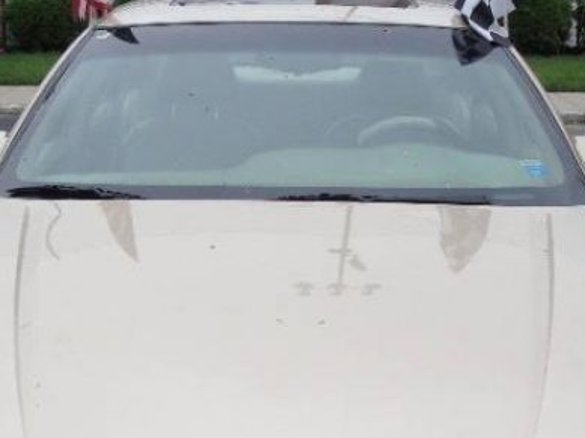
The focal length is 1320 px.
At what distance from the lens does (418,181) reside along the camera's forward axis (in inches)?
141

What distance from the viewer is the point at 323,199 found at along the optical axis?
135 inches

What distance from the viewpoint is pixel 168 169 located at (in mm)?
3608

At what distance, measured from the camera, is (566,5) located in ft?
60.6

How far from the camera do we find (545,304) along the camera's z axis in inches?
111

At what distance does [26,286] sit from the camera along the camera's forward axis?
2902 millimetres

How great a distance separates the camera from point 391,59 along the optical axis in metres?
4.03

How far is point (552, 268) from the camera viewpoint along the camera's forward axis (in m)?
3.02
